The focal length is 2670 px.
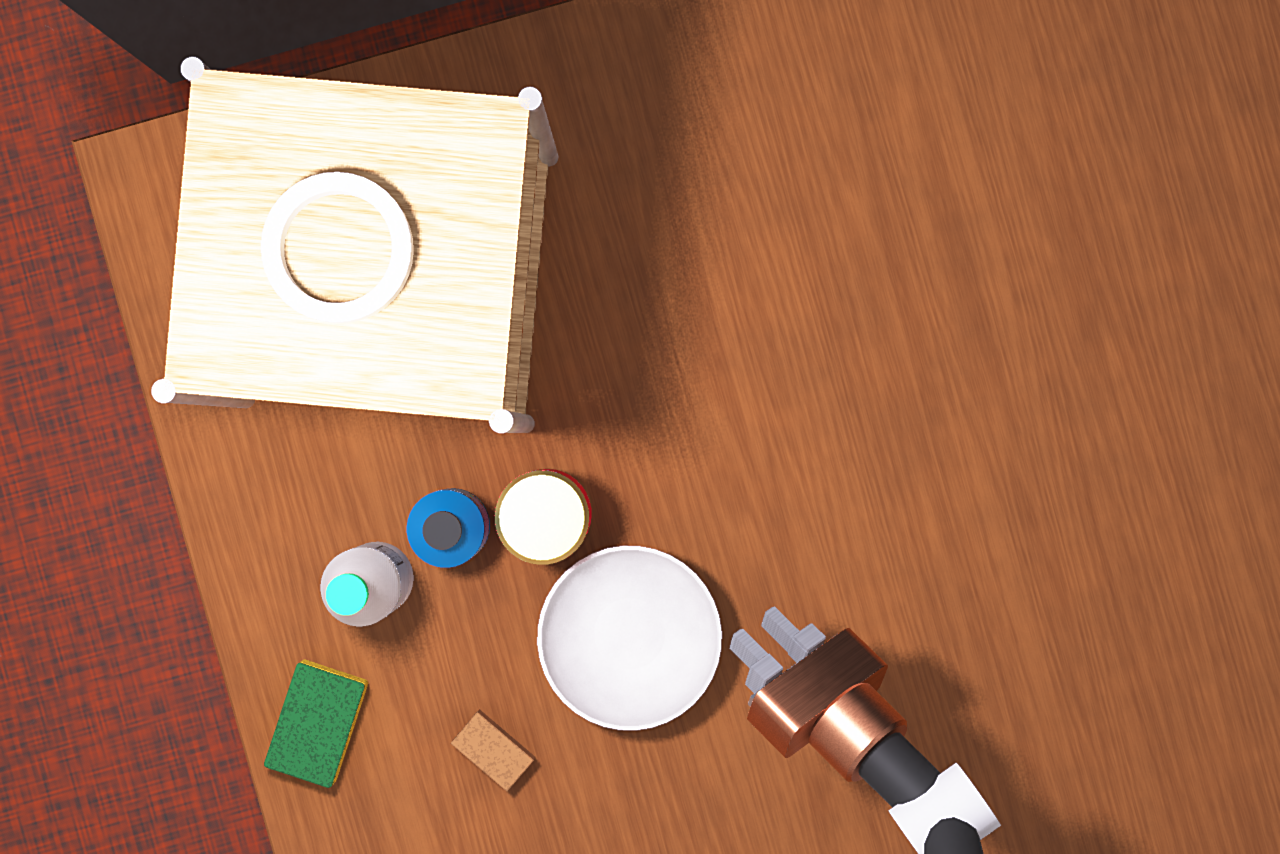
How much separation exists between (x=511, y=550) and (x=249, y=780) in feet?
3.211

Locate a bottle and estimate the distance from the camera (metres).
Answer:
(366,583), 1.989 metres

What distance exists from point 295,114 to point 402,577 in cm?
43.9

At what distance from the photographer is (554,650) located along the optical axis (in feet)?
7.123

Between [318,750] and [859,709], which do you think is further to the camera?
[318,750]

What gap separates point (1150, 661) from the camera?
7.209 feet

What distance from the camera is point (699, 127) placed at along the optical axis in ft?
7.214

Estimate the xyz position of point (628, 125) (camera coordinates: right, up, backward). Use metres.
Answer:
(-0.009, 0.248, -2.199)

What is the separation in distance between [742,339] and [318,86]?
511 millimetres

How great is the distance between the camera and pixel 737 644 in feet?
6.753

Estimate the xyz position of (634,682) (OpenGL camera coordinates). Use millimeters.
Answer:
(-5, -210, -2192)

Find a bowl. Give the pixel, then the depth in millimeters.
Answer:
(629,638), 2193 millimeters

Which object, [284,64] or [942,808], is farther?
[284,64]

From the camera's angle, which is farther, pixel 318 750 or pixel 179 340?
pixel 318 750

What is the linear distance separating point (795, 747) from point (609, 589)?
246 mm

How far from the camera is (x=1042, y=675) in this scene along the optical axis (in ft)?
7.209

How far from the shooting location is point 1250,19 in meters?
2.199

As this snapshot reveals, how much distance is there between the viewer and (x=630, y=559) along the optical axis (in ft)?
7.125

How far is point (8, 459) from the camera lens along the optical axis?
2.963m
